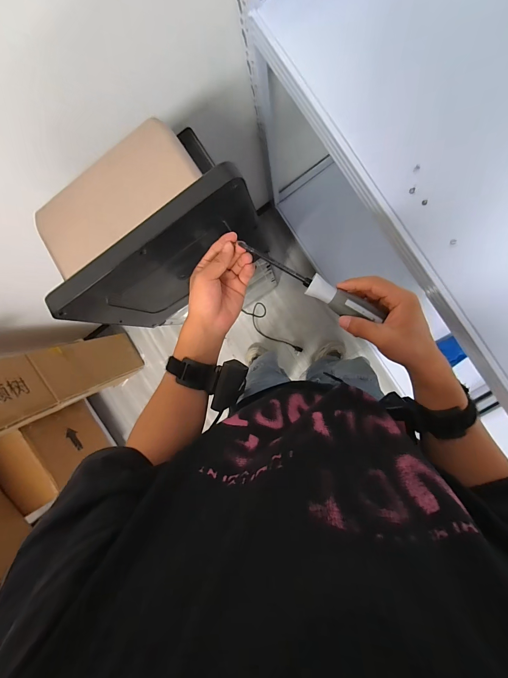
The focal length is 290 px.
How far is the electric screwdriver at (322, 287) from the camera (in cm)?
34.9
